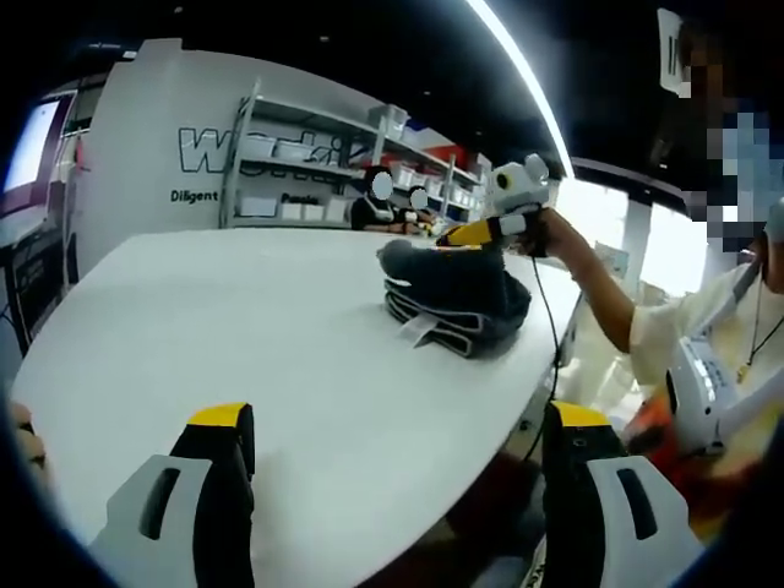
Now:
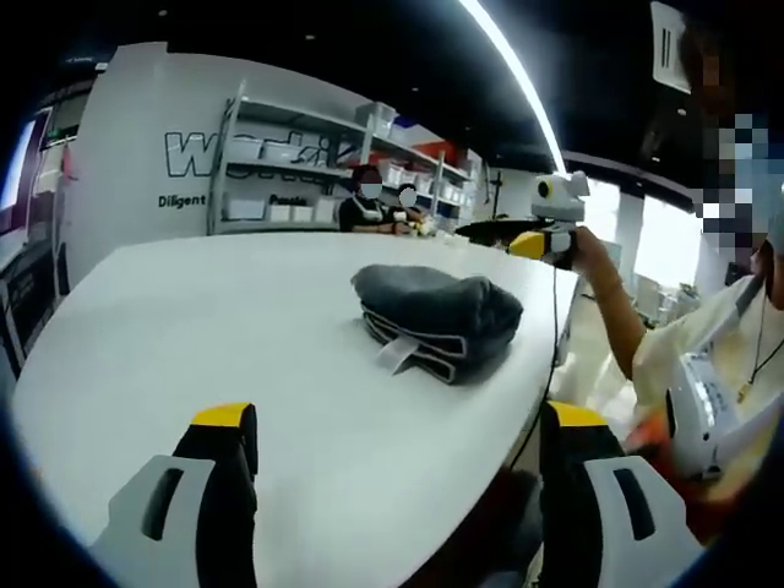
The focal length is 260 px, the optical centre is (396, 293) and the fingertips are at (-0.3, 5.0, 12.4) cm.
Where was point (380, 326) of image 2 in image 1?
[401, 305]
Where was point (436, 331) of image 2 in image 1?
[454, 308]
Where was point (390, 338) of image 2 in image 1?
[410, 316]
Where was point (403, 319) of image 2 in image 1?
[424, 296]
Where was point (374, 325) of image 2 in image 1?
[395, 304]
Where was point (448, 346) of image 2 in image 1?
[465, 322]
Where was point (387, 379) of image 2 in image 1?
[408, 352]
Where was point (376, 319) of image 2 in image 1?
[398, 298]
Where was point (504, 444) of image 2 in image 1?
[511, 415]
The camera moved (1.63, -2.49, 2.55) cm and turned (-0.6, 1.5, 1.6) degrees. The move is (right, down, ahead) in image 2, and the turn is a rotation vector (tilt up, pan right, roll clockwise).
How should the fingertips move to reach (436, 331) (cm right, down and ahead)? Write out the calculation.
In image 1: (454, 308)
Lens distortion: small
Corrected for the turn = (454, 308) rotated by (0.6, -1.5, -1.6) degrees = (447, 304)
Parallax in y = 304 - 331 = -27 px
Pixels from centre = 304 - 293 = 11 px
Depth = (focal length * move down - pixels from centre * move ahead) / parallax = (260 * (-2.49) - 11 * 2.55) / (-27) = (-647.4 - 28.05) / (-27) = -675.45 / (-27) = 25.0 cm
Right of the camera = (x - centre x) * depth / focal length = (436 - 396) * 25.0 / 260 = 3.8 cm
Down from the camera = (y - centre y) * depth / focal length = (331 - 293) * 25.0 / 260 = 3.7 cm
Offset = (right, down, depth) - fingertips = (3.8, 3.7, 25.0) - (-0.3, 5.0, 12.4) = (4.1, -1.3, 12.6) cm
Would closing now pinch that exact spot? no
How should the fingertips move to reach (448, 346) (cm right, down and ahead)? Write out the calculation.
In image 1: (465, 322)
Lens distortion: small
Corrected for the turn = (465, 322) rotated by (0.6, -1.5, -1.6) degrees = (458, 317)
Parallax in y = 317 - 346 = -29 px
Pixels from centre = 317 - 293 = 24 px
Depth = (focal length * move down - pixels from centre * move ahead) / parallax = (260 * (-2.49) - 24 * 2.55) / (-29) = (-647.4 - 61.2) / (-29) = -708.6 / (-29) = 24.4 cm
Right of the camera ≈ 5.1 cm
Down from the camera ≈ 5.0 cm
Offset = (right, down, depth) - fingertips = (5.1, 5.0, 24.4) - (-0.3, 5.0, 12.4) = (5.4, 0.0, 12.0) cm
Would closing now pinch that exact spot? no
